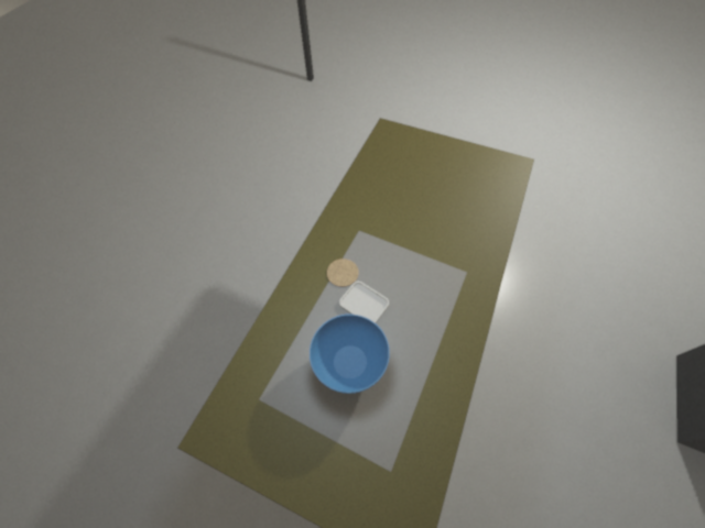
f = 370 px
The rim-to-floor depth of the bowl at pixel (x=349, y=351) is 93 mm.
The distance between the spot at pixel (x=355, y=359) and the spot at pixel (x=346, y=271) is 278 mm.
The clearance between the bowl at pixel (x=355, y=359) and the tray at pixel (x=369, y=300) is 45 mm.
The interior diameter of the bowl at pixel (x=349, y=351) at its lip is 195 mm.
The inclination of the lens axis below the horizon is 59 degrees.
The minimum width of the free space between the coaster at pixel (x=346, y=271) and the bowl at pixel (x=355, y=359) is 150 mm.
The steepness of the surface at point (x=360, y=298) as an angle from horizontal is 0 degrees.
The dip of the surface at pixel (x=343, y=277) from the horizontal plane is 0 degrees.
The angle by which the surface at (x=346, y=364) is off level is 0 degrees.
